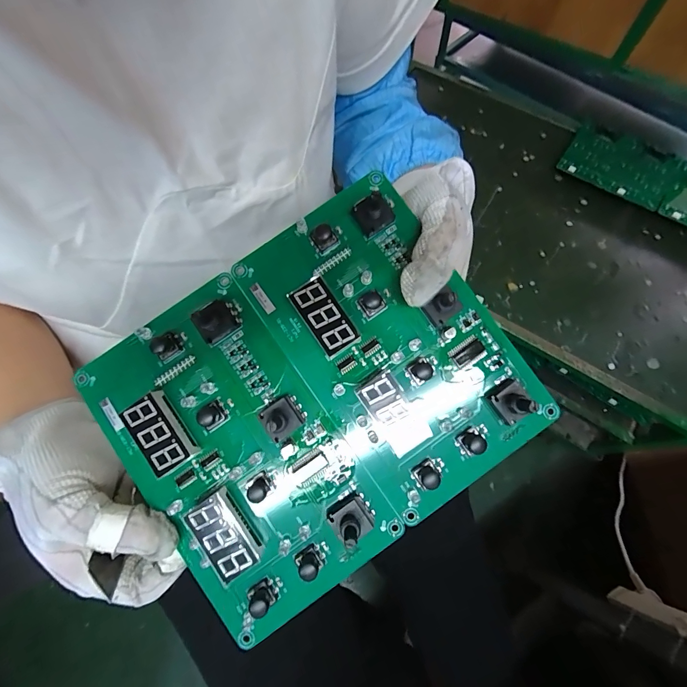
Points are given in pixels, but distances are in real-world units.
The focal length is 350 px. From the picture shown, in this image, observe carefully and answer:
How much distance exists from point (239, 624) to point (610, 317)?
2.382 ft

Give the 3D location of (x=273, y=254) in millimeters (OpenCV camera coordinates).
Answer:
(-39, -49, 192)

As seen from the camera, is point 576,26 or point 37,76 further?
point 576,26

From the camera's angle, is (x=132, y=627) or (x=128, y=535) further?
(x=132, y=627)

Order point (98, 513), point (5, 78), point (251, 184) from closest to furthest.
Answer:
1. point (5, 78)
2. point (98, 513)
3. point (251, 184)

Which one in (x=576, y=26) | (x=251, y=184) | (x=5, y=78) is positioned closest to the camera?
(x=5, y=78)

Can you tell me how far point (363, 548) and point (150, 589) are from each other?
0.353ft

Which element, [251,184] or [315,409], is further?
[251,184]

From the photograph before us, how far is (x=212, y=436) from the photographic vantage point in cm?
18.4

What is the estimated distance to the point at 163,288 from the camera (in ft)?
0.731

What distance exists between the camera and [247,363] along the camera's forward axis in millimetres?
187

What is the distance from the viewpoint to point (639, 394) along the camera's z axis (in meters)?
0.575

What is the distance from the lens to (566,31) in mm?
634

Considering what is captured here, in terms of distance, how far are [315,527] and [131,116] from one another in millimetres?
218

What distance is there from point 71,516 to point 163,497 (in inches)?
1.49

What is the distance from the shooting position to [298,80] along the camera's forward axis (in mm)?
193

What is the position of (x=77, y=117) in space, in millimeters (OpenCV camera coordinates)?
(-116, -99, 152)

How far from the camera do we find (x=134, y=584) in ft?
0.581

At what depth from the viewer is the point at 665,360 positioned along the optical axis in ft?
1.971

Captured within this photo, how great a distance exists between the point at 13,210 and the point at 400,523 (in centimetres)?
23.6

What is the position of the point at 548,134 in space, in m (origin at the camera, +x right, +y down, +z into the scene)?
(0.459, -0.470, 0.782)

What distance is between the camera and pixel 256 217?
224 millimetres

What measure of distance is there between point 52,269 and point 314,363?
0.474 ft
